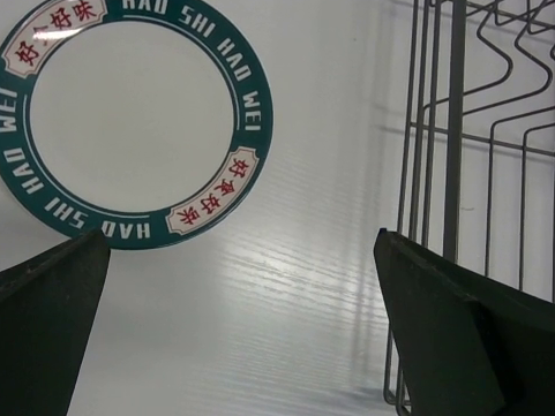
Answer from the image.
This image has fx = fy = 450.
In the gripper's forward direction, the gap from the tips to the plate at pixel (130, 133) measures 5.5 inches.
Relative to my fingers, the plate at pixel (130, 133) is on my left.
